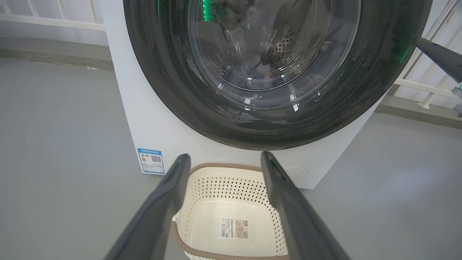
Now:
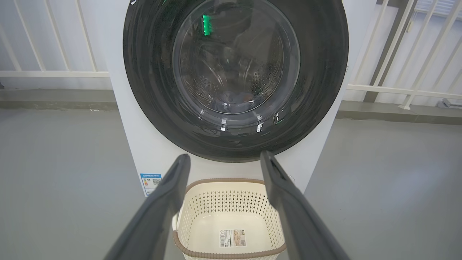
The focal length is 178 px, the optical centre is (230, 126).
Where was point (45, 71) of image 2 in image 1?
[38, 17]
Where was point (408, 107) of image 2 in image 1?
[427, 105]
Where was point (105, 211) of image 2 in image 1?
[97, 183]
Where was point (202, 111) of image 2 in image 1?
[220, 85]
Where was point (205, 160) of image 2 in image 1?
[213, 142]
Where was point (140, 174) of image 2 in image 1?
[138, 149]
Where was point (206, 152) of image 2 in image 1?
[218, 135]
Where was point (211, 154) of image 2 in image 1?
[222, 137]
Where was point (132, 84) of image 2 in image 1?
[133, 38]
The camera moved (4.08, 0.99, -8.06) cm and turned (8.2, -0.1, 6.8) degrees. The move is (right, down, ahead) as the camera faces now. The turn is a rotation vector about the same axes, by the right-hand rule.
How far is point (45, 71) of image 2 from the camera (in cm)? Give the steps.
Same point in image 1: (38, 17)
Lens distortion: too large to triangulate
Estimated depth ≈ 104.9 cm
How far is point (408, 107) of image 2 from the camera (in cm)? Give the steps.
Same point in image 1: (427, 105)
Lens distortion: too large to triangulate
Estimated depth ≈ 132.9 cm
